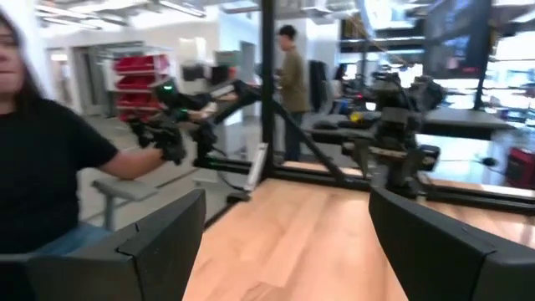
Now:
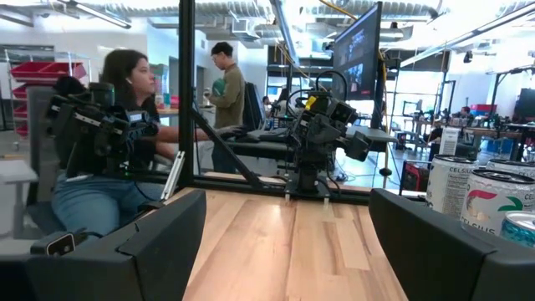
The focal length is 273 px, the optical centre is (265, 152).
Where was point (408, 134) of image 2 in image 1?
[514, 111]
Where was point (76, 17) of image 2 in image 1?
[159, 12]
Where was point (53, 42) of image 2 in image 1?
[142, 37]
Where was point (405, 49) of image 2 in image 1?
[516, 4]
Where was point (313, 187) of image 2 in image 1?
[404, 183]
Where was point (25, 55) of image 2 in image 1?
[122, 52]
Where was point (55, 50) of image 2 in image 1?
[144, 45]
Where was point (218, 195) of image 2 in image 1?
[301, 188]
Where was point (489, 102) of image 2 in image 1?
out of view
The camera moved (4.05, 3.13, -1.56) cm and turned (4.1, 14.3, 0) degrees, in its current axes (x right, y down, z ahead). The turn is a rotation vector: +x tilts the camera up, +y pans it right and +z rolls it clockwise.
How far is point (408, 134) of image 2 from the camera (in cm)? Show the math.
In image 1: (514, 111)
Lens distortion: small
With the camera's turn undone = (514, 111) rotated by (-4.1, -14.3, 0) degrees = (409, 136)
Shift in y = 136 - 134 = 2 px, too small to triangulate
Depth ≈ 477.0 cm
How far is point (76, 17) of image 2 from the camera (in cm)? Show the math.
In image 1: (159, 12)
Lens distortion: small
With the camera's turn undone = (159, 12) rotated by (-4.1, -14.3, 0) degrees = (76, 18)
Shift in y = 18 - 17 = 1 px, too small to triangulate
Depth ≈ 472.8 cm
